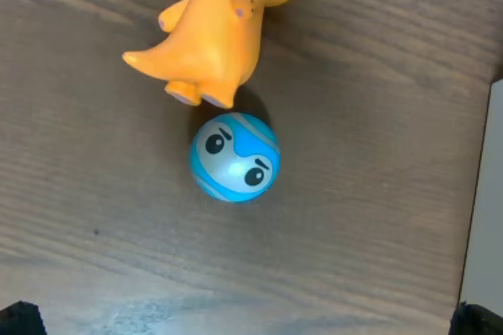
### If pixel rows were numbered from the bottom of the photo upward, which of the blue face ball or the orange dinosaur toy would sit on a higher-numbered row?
the orange dinosaur toy

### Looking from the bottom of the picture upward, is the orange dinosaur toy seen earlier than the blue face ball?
no

